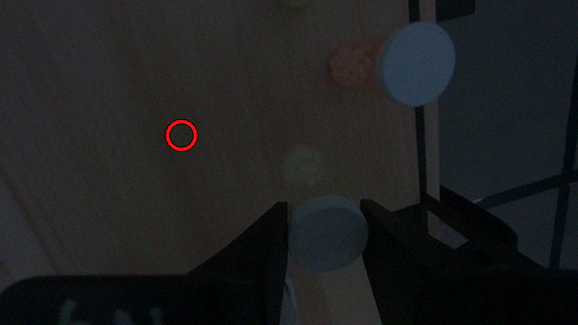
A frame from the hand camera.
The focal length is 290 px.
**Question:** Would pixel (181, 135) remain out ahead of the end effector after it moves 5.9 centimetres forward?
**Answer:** No

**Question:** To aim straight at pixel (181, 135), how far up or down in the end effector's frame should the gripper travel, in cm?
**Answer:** 1.9 centimetres up

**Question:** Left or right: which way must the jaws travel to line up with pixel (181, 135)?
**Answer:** Left

